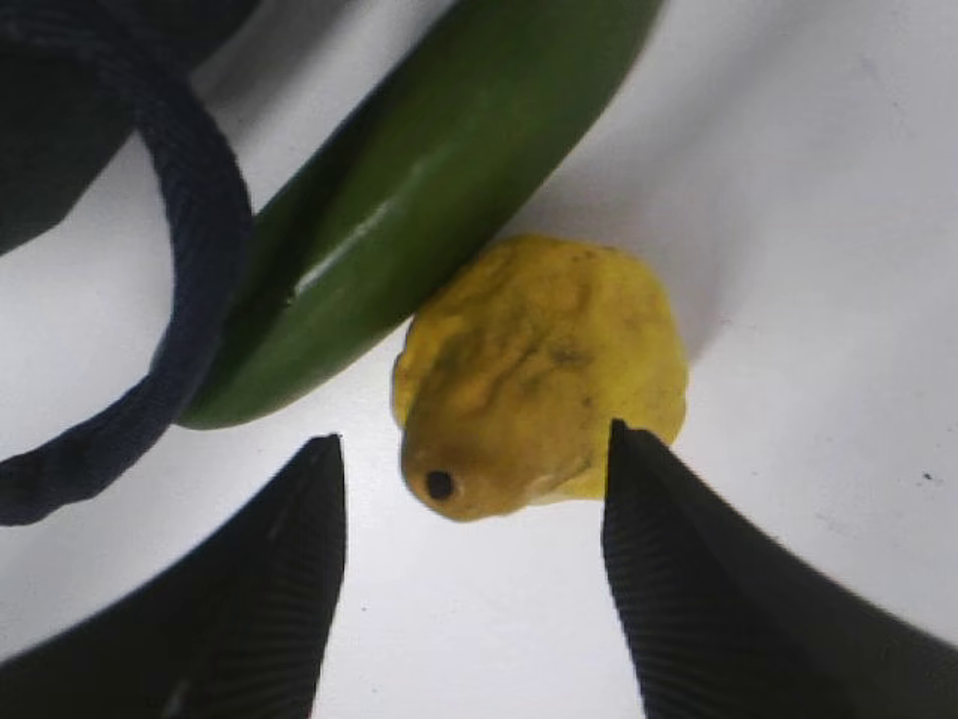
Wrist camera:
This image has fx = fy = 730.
What's the straight-line gap from fingertip to the pear seen at (548, 376) in millimeters? Tell me briefly. 36 mm in a straight line.
